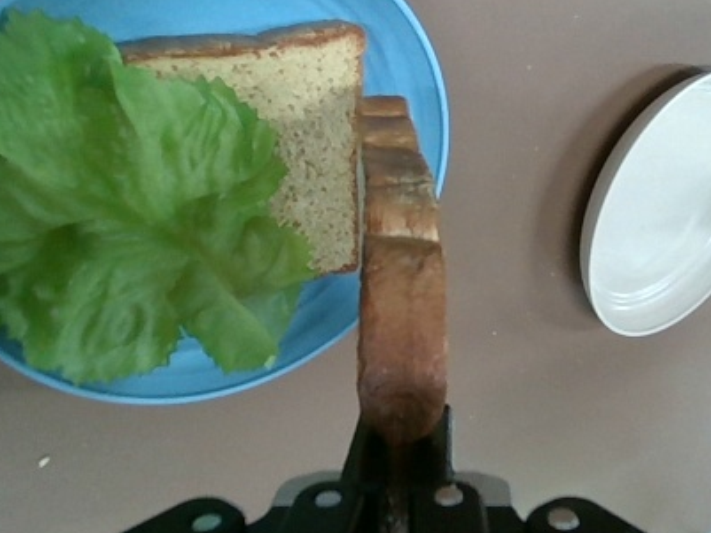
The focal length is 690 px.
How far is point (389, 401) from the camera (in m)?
0.141
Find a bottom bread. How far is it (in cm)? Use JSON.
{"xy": [302, 131], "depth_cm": 27.2}
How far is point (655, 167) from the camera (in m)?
0.473
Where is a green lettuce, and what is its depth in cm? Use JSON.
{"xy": [78, 204], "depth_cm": 22.6}
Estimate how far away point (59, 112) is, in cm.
22.1
